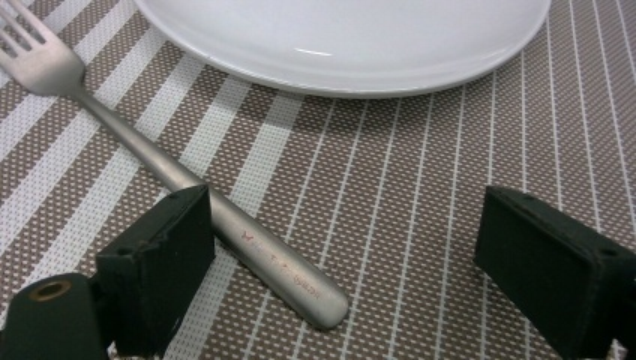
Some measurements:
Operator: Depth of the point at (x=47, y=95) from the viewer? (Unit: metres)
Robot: 0.126 metres
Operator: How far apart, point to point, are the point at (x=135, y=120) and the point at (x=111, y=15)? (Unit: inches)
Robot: 2.6 inches
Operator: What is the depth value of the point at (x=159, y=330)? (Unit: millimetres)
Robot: 63 millimetres
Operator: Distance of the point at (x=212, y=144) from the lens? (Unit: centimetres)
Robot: 12.0 centimetres
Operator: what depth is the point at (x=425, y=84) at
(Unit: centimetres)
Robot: 11.4 centimetres
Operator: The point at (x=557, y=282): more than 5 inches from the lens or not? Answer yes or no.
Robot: no
